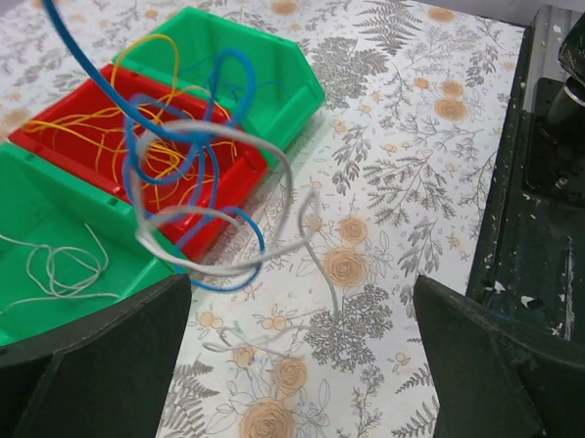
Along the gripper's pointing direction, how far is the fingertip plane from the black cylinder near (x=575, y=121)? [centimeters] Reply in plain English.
It's 27.2 centimeters.

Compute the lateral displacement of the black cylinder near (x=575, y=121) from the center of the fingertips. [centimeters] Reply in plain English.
Around 28.5 centimeters right.

